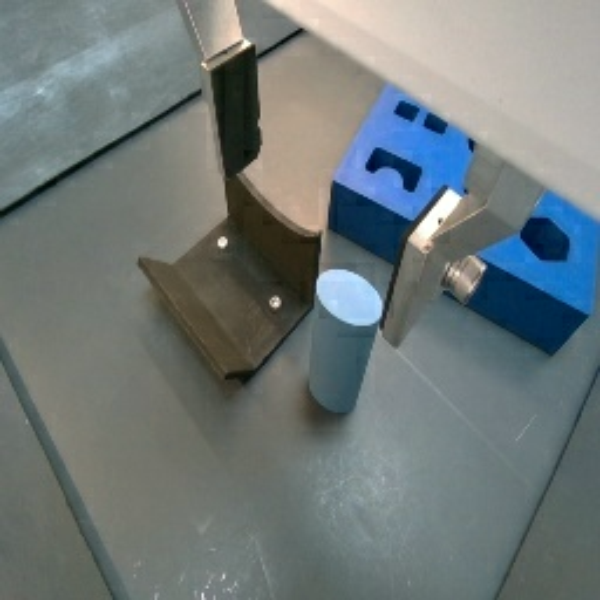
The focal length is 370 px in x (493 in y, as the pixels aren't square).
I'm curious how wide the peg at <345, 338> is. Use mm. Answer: I'd estimate 40 mm.
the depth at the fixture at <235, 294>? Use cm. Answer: It's roughly 33.9 cm from the lens.
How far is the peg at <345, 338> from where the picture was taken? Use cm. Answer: Estimated at 22.7 cm.
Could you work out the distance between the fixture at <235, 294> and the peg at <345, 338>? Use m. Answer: Around 0.143 m, point to point.
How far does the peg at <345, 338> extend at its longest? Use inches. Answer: 3.9 in or so.
